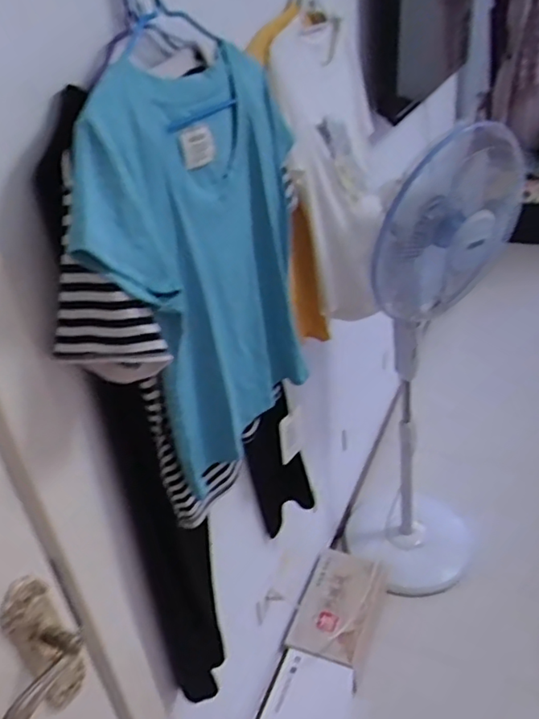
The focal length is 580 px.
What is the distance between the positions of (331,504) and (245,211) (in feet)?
4.172

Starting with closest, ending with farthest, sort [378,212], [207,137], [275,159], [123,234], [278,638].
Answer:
[123,234], [207,137], [275,159], [378,212], [278,638]

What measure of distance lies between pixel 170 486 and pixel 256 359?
238 mm

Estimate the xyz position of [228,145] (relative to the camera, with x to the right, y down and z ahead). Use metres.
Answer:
(-0.054, -0.283, 0.764)

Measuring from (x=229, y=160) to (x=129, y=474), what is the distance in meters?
0.440

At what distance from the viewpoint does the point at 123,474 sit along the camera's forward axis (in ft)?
2.483

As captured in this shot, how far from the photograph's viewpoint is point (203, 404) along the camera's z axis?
2.574 ft

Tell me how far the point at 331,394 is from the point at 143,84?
46.33 inches

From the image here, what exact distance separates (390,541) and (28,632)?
1513 millimetres

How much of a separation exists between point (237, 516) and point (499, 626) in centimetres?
102.7

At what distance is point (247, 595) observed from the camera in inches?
52.36

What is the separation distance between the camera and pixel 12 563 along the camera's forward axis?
0.605 metres

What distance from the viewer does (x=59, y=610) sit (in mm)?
663

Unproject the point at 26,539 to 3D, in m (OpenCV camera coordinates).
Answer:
(-0.258, 0.191, 0.613)

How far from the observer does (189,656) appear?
0.984 metres

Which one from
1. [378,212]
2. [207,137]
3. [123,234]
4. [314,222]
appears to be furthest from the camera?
[378,212]

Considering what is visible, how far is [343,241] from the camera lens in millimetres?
1183

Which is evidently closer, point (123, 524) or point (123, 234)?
point (123, 234)

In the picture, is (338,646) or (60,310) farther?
(338,646)

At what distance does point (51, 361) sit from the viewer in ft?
1.883

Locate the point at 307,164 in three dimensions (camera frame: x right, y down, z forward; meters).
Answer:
(0.069, -0.354, 1.048)

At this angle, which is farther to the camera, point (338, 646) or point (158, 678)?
point (338, 646)

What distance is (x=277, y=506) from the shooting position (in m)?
1.342
